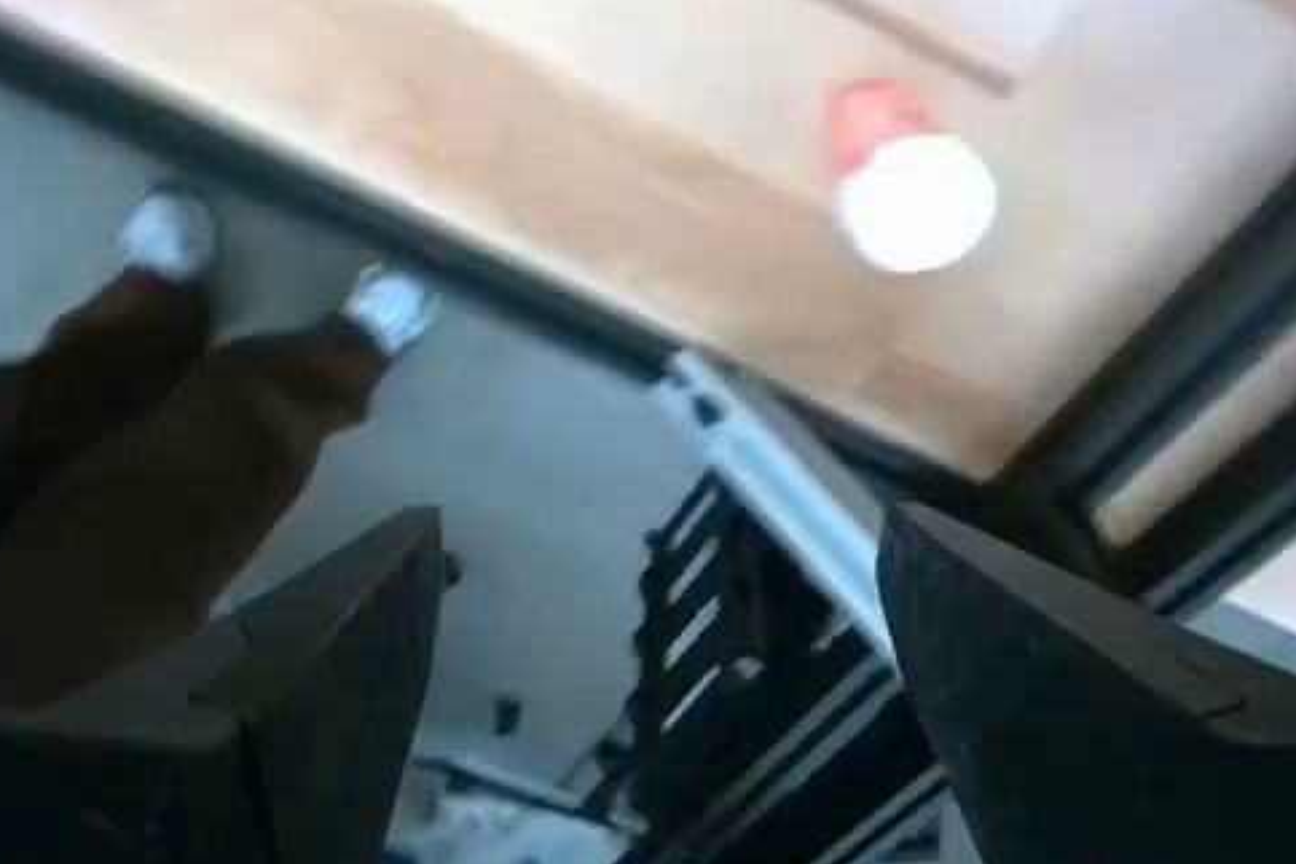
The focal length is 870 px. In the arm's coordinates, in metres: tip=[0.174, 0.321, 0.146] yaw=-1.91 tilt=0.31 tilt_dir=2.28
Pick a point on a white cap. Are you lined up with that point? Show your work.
White cap: pixel (916, 199)
Going straight down, the gripper lands at: (715, 135)
Gap right in the picture ≈ 0.040 m
Gap up in the picture ≈ 0.010 m (measured parallel to the ground, though from here the point appears below the landing spot)
Picture right, in the arm's axes = (cos(yaw), sin(yaw)) = (cos(-1.91), sin(-1.91)) = (-0.333, -0.943)
Picture up, in the arm's axes = (-sin(yaw), cos(yaw)) = (0.943, -0.333)
Move = gap right × picture right + gap up × picture up = 0.040 × (-0.333, -0.943) + 0.010 × (0.943, -0.333) = (-0.004, -0.041) m
Goal = tip + move = (0.174, 0.321) + (-0.004, -0.041) = (0.170, 0.280) m
Length of the move = √((-0.004)² + (-0.041)²) = 0.041 m
Lined up (within 0.02 m)? 0.041 ≥ 0.02, so no
